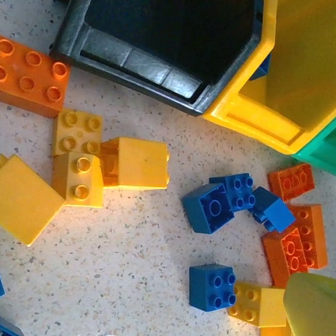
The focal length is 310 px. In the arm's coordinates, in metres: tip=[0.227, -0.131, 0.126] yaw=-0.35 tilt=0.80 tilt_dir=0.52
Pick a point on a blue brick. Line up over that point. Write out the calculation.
Blue brick: pixel (213, 287)
Where the gripper would land: (29, 246)
Gap right in the image ≈ 0.138 m
Gap up in the image ≈ -0.038 m
Image right, in the arm's axes = (cos(yaw), sin(yaw)) = (cos(-0.35), sin(-0.35)) = (0.939, -0.343)
Image up, in the arm's axes = (-sin(yaw), cos(yaw)) = (0.343, 0.939)
Move = gap right * image right + gap up * image up = 0.138 * (0.939, -0.343) + (-0.038) * (0.343, 0.939) = (0.117, -0.083) m
Goal = tip + move = (0.227, -0.131) + (0.117, -0.083) = (0.344, -0.214) m
Distance to move = sqrt(0.117^2 + (-0.083)^2) = 0.143 m
Already lined up (within 0.02 m)? 0.143 >= 0.02, so no
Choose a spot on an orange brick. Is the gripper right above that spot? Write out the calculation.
Orange brick: pixel (10, 68)
Where the gripper would land: (29, 246)
Gap right in the image ≈ -0.019 m
Gap up in the image ≈ 0.103 m
Image right, in the arm's axes = (cos(yaw), sin(yaw)) = (cos(-0.35), sin(-0.35)) = (0.939, -0.343)
Image up, in the arm's axes = (-sin(yaw), cos(yaw)) = (0.343, 0.939)
Move = gap right * image right + gap up * image up = -0.019 * (0.939, -0.343) + 0.103 * (0.343, 0.939) = (0.017, 0.103) m
Goal = tip + move = (0.227, -0.131) + (0.017, 0.103) = (0.244, -0.028) m
Distance to move = sqrt(0.017^2 + 0.103^2) = 0.104 m
Lined up (within 0.02 m)? 0.104 >= 0.02, so no
